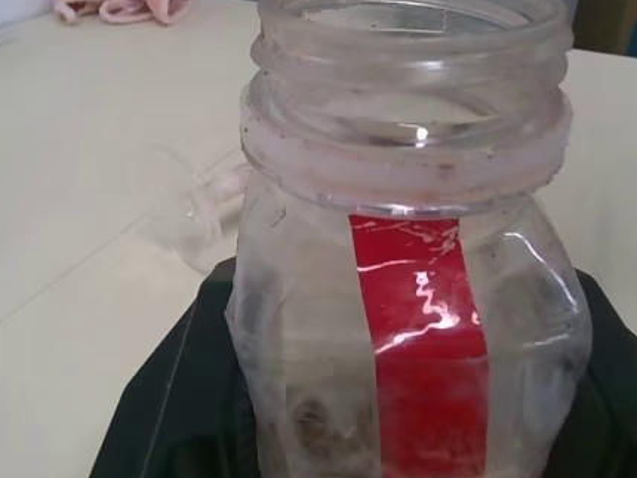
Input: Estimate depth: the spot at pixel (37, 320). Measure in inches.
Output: ~10.8 inches
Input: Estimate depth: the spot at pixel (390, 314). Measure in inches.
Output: ~2.4 inches
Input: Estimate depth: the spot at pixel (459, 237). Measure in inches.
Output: ~2.5 inches
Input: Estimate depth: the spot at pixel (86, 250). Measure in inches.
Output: ~12.4 inches
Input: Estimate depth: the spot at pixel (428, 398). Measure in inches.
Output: ~2.4 inches
